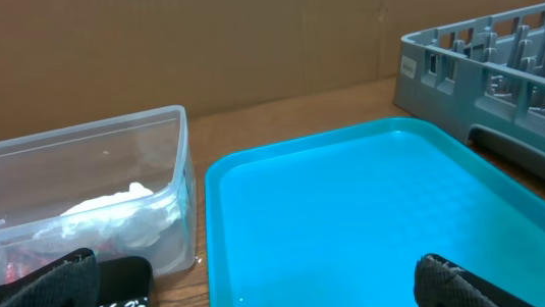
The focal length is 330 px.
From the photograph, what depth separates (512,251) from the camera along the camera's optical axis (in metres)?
0.279

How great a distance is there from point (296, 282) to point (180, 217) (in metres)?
0.112

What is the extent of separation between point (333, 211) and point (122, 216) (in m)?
0.203

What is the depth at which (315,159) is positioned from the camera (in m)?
0.431

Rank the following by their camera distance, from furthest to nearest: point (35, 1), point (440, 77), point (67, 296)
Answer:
point (35, 1)
point (440, 77)
point (67, 296)

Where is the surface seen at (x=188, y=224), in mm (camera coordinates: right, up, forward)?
(-75, -64, 294)

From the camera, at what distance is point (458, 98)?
414mm

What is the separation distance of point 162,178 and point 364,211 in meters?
0.258

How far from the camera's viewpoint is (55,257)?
0.260m

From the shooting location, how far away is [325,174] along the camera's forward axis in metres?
0.403

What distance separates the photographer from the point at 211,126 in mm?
569

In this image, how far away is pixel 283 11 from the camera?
543 mm

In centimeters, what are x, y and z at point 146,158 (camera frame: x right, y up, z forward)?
(-16.3, -0.7, 41.9)

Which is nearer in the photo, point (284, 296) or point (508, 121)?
point (284, 296)

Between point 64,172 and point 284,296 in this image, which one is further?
point 64,172

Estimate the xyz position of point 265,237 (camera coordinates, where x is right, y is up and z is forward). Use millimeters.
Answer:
(-7, -83, 330)

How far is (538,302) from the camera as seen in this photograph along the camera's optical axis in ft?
0.791

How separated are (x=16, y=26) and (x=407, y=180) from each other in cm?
61.0

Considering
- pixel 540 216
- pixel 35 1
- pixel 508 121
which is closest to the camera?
pixel 540 216

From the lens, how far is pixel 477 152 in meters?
0.401

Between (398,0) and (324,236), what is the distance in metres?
0.454

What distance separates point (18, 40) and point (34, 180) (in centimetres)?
26.1
